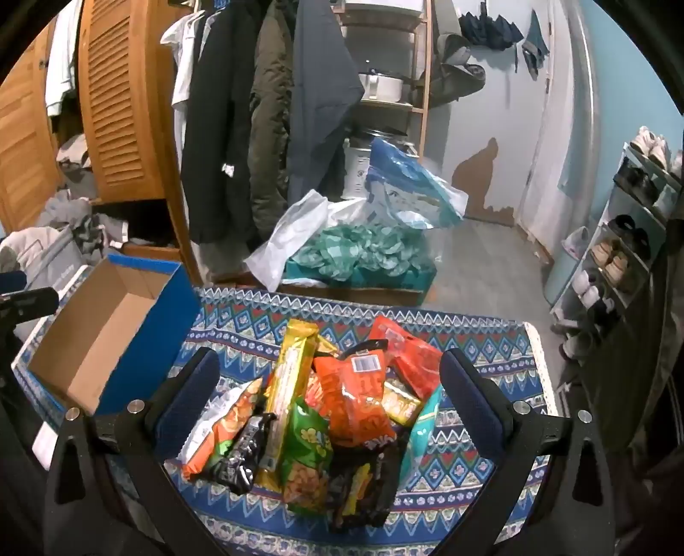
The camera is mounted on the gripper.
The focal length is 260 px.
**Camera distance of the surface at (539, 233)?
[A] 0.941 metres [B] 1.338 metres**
B

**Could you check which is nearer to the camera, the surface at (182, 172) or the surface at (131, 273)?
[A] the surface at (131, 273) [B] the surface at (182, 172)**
A

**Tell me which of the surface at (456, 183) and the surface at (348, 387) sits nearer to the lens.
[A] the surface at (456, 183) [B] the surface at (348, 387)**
B

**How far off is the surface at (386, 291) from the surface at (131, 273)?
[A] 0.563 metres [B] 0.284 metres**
A

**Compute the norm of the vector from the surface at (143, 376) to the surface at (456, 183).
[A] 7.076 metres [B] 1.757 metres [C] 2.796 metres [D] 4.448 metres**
B

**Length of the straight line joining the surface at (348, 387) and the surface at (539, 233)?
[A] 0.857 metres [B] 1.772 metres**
B

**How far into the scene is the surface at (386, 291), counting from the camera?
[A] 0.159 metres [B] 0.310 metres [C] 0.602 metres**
C

